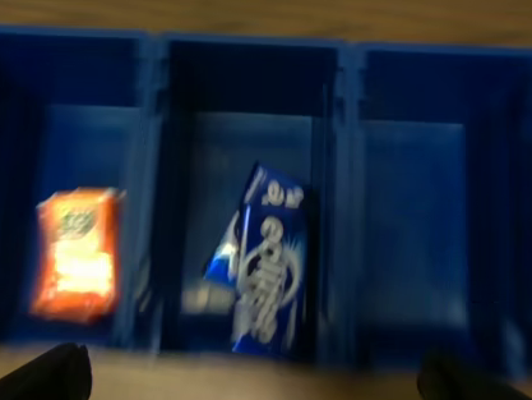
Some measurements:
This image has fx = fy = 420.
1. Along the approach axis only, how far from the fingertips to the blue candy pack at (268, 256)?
Roughly 0.129 m
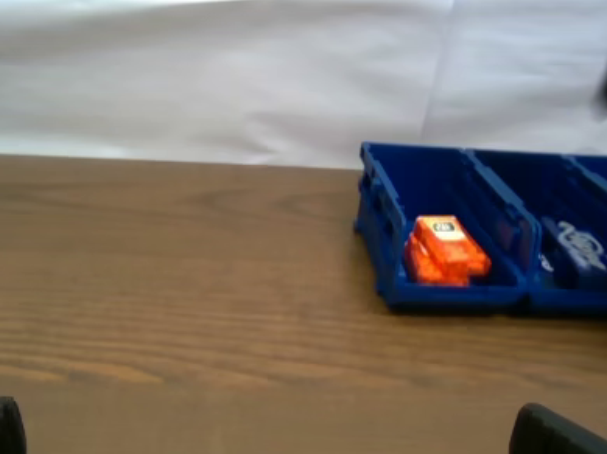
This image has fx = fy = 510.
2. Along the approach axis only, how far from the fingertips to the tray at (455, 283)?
Roughly 0.267 m
